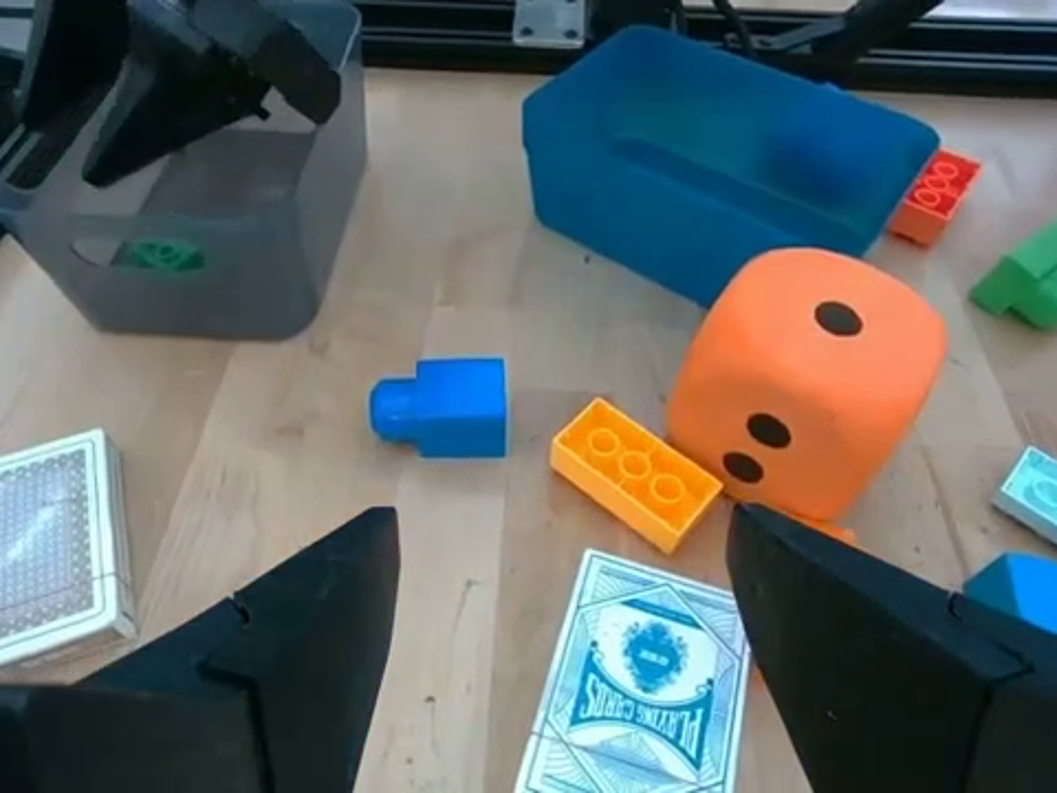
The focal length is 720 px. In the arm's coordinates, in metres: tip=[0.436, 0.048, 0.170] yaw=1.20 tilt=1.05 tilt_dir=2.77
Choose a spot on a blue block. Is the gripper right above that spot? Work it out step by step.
Blue block: at (441, 408)
Spot straight below the gripper: (521, 771)
Error right in the image ≈ -0.032 m
Error up in the image ≈ 0.134 m
Image right, in the arm's axes = (cos(yaw), sin(yaw)) = (cos(1.20), sin(1.20)) = (0.362, 0.932)
Image up, in the arm's axes = (-sin(yaw), cos(yaw)) = (-0.932, 0.362)
Move = error right × image right + error up × image up = -0.032 × (0.362, 0.932) + 0.134 × (-0.932, 0.362) = (-0.136, 0.019) m
Target = tip + move = (0.436, 0.048) + (-0.136, 0.019) = (0.300, 0.067) m
Distance to move = √((-0.136)² + 0.019²) = 0.137 m
Lined up (within 0.02 m)? 0.137 ≥ 0.02, so no
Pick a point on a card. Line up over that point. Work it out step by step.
Card: at (637, 659)
Spot straight below the gripper: (521, 771)
Error right in the image ≈ 0.041 m
Error up in the image ≈ 0.035 m
Image right, in the arm's axes = (cos(yaw), sin(yaw)) = (cos(1.20), sin(1.20)) = (0.362, 0.932)
Image up, in the arm's axes = (-sin(yaw), cos(yaw)) = (-0.932, 0.362)
Move = error right × image right + error up × image up = 0.041 × (0.362, 0.932) + 0.035 × (-0.932, 0.362) = (-0.018, 0.051) m
Target = tip + move = (0.436, 0.048) + (-0.018, 0.051) = (0.418, 0.099) m
Distance to move = √((-0.018)² + 0.051²) = 0.054 m
Lined up before moving (within 0.02 m)? 0.054 ≥ 0.02, so no
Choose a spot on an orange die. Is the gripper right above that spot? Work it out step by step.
Orange die: at (802, 377)
Spot straight below the gripper: (521, 771)
Error right in the image ≈ 0.097 m
Error up in the image ≈ 0.110 m
Image right, in the arm's axes = (cos(yaw), sin(yaw)) = (cos(1.20), sin(1.20)) = (0.362, 0.932)
Image up, in the arm's axes = (-sin(yaw), cos(yaw)) = (-0.932, 0.362)
Move = error right × image right + error up × image up = 0.097 × (0.362, 0.932) + 0.110 × (-0.932, 0.362) = (-0.067, 0.130) m
Target = tip + move = (0.436, 0.048) + (-0.067, 0.130) = (0.369, 0.178) m
Distance to move = √((-0.067)² + 0.130²) = 0.146 m
Lined up (within 0.02 m)? 0.146 ≥ 0.02, so no
